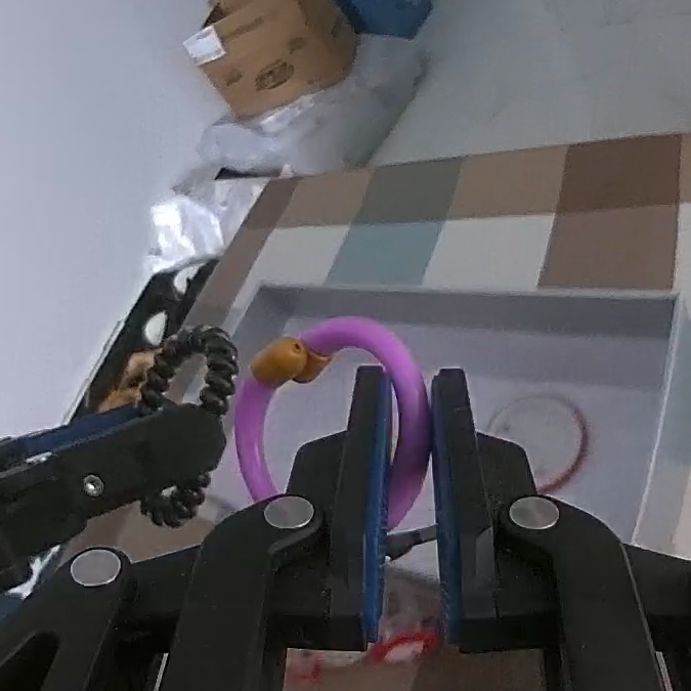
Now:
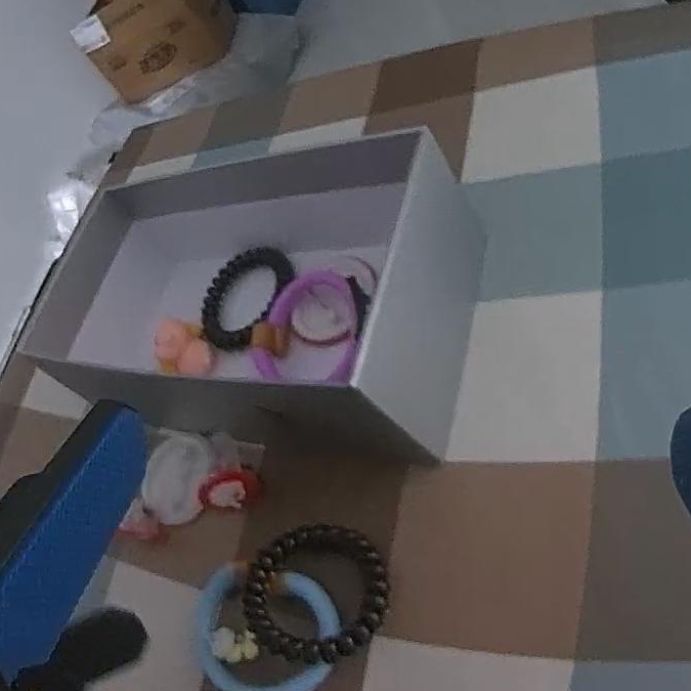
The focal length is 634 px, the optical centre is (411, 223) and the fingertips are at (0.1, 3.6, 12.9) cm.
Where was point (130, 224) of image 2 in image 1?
[287, 319]
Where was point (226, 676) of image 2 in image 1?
out of view
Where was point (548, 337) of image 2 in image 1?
out of view
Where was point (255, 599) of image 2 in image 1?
out of view
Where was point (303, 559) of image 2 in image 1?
out of view
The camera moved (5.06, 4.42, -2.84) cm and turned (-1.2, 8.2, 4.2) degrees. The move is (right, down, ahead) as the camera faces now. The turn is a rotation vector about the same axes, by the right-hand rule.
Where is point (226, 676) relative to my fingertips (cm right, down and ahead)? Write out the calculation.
In image 1: out of view, so can't triangulate
Depth ≈ 16.6 cm
Right of the camera ≈ -6.2 cm
Down from the camera ≈ 15.2 cm
Offset = (right, down, depth) - fingertips = (-6.2, 15.2, 16.6) - (0.1, 3.6, 12.9) = (-6.3, 11.6, 3.7) cm
Is that point where the fingertips would close? no
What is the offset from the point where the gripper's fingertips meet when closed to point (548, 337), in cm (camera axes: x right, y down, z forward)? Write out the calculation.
In image 1: out of view, so can't triangulate
Depth ≈ 21.5 cm
Right of the camera ≈ 4.8 cm
Down from the camera ≈ 4.0 cm
Offset = (right, down, depth) - fingertips = (4.8, 4.0, 21.5) - (0.1, 3.6, 12.9) = (4.7, 0.4, 8.6) cm
Is that point where the fingertips would close? no
